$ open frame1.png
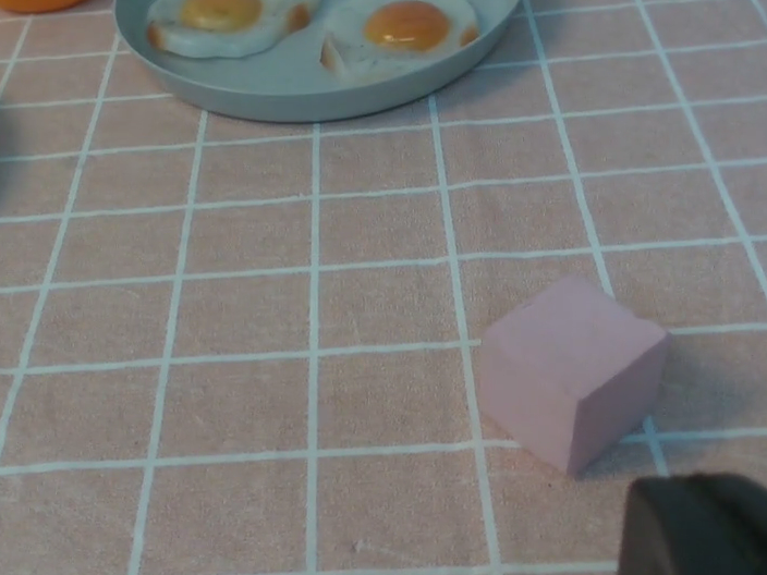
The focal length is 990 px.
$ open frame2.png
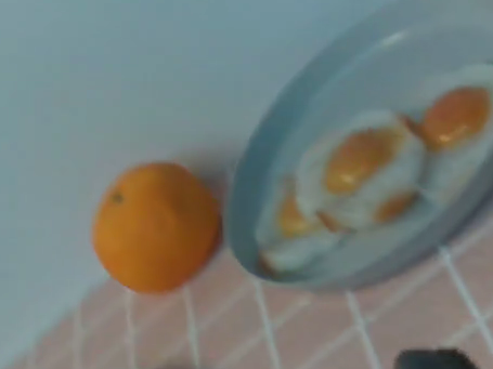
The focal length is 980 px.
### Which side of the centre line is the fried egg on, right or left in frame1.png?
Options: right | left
left

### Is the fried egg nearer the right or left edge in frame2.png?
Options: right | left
right

